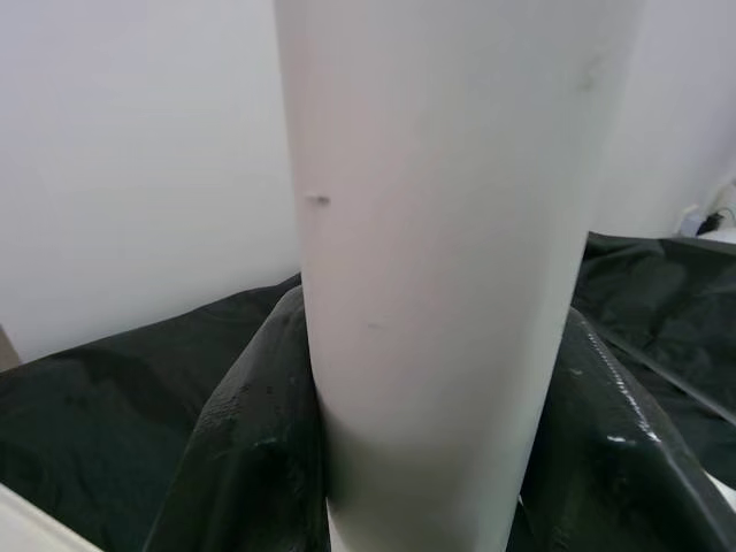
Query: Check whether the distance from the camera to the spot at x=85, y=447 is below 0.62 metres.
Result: yes
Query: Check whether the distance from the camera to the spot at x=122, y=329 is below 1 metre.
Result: yes
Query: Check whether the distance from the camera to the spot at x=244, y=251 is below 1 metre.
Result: yes
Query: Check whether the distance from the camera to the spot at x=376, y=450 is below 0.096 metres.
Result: yes
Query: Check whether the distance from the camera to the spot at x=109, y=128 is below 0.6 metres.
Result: yes
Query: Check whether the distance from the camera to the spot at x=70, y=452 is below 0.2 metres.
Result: no
